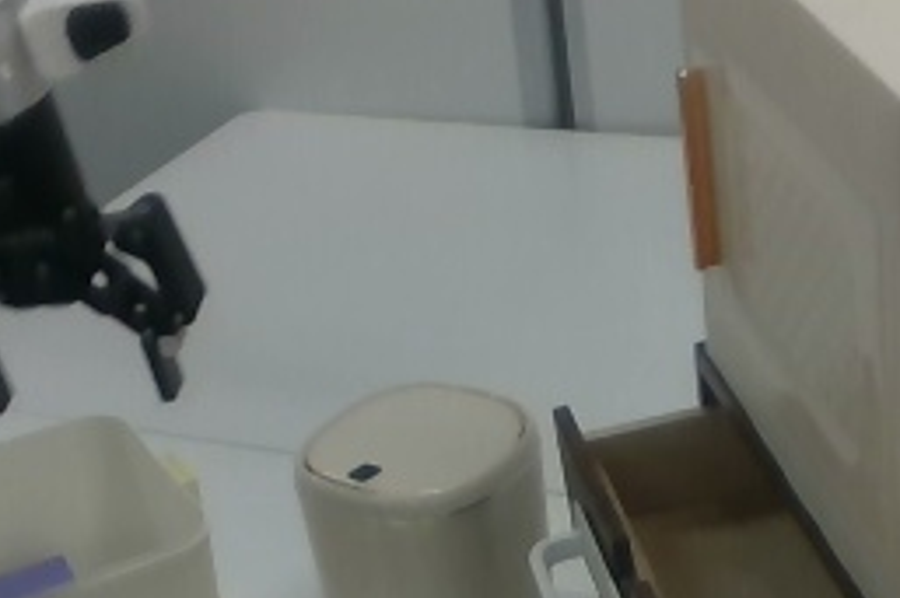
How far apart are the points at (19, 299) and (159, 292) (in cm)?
7.1
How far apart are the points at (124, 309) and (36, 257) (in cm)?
4.8
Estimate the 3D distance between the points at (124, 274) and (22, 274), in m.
0.05
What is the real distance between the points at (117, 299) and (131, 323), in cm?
1.5
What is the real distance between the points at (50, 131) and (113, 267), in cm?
8.4
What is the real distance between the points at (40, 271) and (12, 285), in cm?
2.5
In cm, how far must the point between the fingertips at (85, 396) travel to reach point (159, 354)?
5.6
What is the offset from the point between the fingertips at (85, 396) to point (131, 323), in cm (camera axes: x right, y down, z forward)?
3.1, -3.0, -5.0
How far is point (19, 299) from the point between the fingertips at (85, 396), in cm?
6.9
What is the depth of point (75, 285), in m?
1.00
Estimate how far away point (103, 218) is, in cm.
99.6
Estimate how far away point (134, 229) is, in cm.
98.2
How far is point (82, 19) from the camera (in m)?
0.94
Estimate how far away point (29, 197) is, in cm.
96.1
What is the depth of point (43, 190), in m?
0.96
